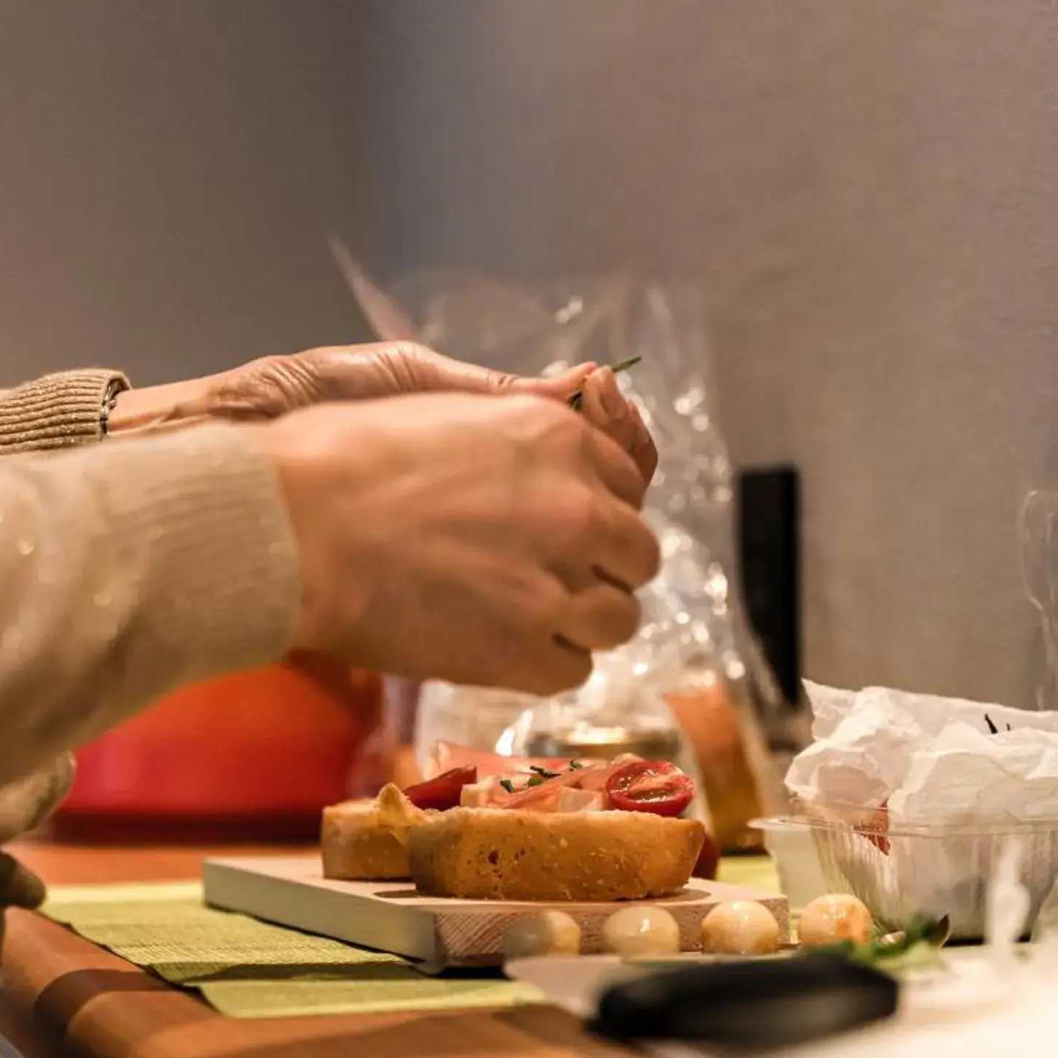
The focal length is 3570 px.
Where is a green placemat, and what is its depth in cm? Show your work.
Pixel: (282, 955)
Edges: (39, 909), (775, 889)
Size in pixels = √((775 − 39)² + (909 − 889)²) = 736 px
Actual size ≈ 34.0 cm
Distance from the camera = focal length × actual size / size in pixels = 3570 × 34.0 / 736 = 164.9 cm
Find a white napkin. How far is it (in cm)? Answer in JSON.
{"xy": [957, 758], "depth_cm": 160.8}
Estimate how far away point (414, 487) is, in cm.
131.3
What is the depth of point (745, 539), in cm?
238.1
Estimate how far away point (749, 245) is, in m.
2.34
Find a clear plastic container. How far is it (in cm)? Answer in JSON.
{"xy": [913, 865], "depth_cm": 162.7}
